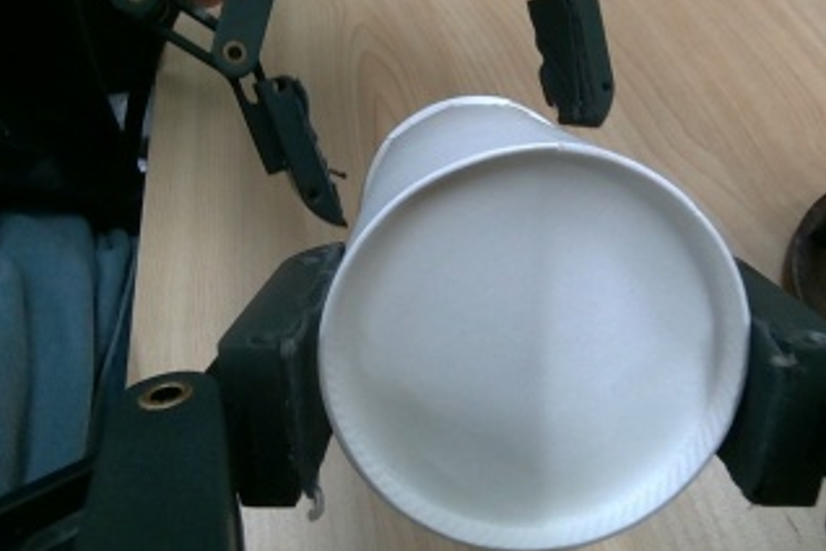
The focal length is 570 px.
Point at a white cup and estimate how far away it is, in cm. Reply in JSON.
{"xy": [536, 318], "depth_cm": 7.4}
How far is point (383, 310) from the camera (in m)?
0.073
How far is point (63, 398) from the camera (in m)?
0.197
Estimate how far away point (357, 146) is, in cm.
27.2
